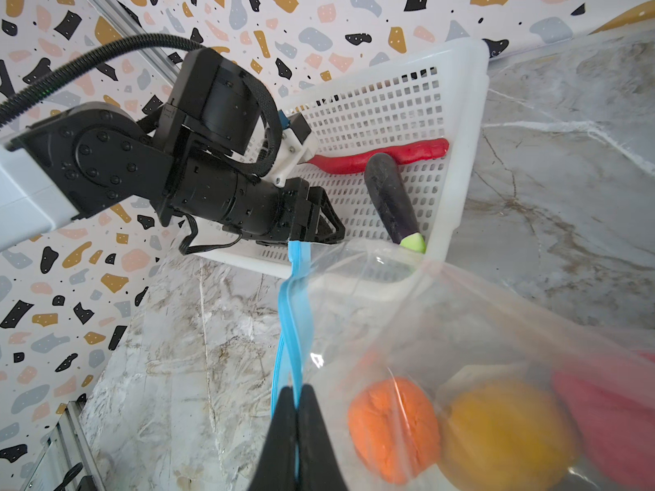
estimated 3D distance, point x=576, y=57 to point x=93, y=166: 48.6 cm
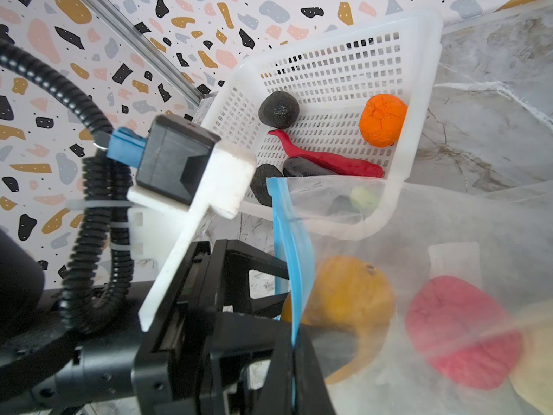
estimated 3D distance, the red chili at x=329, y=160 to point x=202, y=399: 30.1 cm
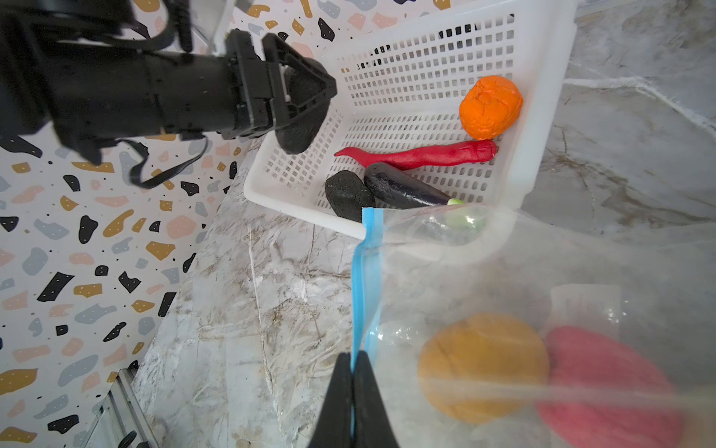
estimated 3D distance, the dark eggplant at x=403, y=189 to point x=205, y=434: 42.5 cm
